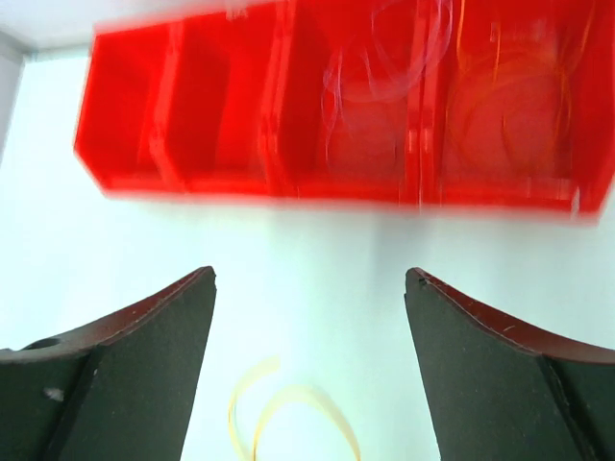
Looking through the camera, the spot at pixel column 416, row 327 is about 13.3 centimetres away.
The distance of the spot at pixel column 103, row 327 from the spot at pixel column 115, row 82 is about 43.8 centimetres.
The z-distance from the camera to the spot at pixel column 167, row 312 is 10.1 centimetres.
Of the spot at pixel column 103, row 327 and the spot at pixel column 406, row 194, the one nearer the lens is the spot at pixel column 103, row 327.
In this image, the depth of the spot at pixel column 115, row 82 is roughly 43.4 centimetres.
In this image, the depth of the spot at pixel column 217, row 182 is roughly 37.3 centimetres.
The range from the camera to the spot at pixel column 260, row 270 is 38.3 centimetres.
